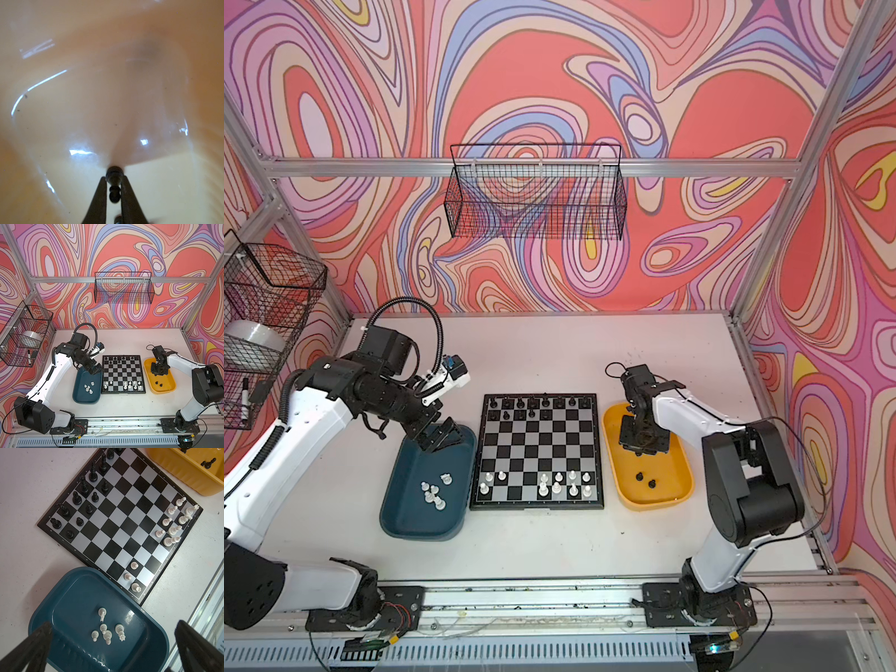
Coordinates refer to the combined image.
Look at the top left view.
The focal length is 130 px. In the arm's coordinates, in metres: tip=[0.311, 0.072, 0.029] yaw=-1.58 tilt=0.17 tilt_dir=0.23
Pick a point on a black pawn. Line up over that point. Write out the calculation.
Black pawn: at (114, 195)
Going straight down, the gripper lands at: (111, 172)
Error right in the image ≈ 0.003 m
Error up in the image ≈ -0.006 m
Image right, in the arm's axes = (cos(yaw), sin(yaw)) = (cos(-1.58), sin(-1.58)) = (-0.009, -1.000)
Image up, in the arm's axes = (-sin(yaw), cos(yaw)) = (1.000, -0.009)
Move = error right × image right + error up × image up = 0.003 × (-0.009, -1.000) + (-0.006) × (1.000, -0.009) = (-0.006, -0.003) m
Goal = tip + move = (0.311, 0.072) + (-0.006, -0.003) = (0.305, 0.069) m
Length of the move = √((-0.006)² + (-0.003)²) = 0.007 m
Already lined up (within 0.02 m)? 0.007 < 0.02, so yes
